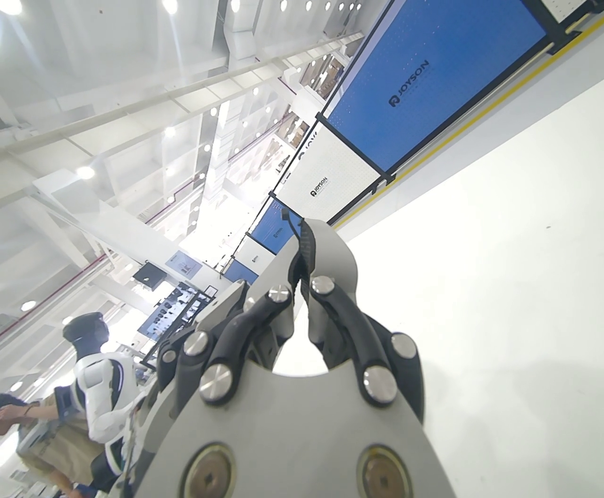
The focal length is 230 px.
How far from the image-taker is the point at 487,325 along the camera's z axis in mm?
218

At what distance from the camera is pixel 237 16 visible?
6.445m

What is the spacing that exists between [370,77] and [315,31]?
1029.1 centimetres

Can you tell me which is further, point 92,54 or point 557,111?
point 92,54

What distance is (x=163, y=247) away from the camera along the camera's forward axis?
16.572 ft

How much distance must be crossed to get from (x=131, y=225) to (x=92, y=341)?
15.929ft

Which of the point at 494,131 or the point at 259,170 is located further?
the point at 259,170

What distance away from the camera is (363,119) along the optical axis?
2.127 m

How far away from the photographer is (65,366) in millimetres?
6102

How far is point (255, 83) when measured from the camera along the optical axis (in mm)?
7453

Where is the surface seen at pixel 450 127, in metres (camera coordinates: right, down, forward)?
(1.323, -1.002, 1.947)

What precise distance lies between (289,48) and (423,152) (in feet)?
31.774

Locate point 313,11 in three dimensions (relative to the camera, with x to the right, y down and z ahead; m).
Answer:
(0.315, -9.353, 8.770)

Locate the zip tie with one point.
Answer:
(290, 226)

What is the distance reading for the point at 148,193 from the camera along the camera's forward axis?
6998 mm

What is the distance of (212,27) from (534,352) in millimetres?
9249

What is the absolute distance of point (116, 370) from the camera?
1177 mm

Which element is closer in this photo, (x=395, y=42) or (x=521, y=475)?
(x=521, y=475)
